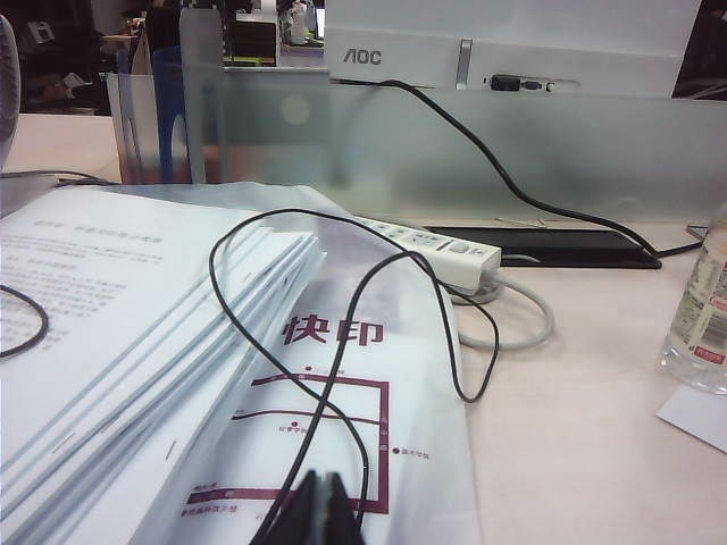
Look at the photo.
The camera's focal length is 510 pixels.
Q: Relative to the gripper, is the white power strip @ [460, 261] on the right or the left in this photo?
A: Right.
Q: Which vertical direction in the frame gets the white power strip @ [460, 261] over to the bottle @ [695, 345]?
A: Down.
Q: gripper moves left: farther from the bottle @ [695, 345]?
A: Yes.
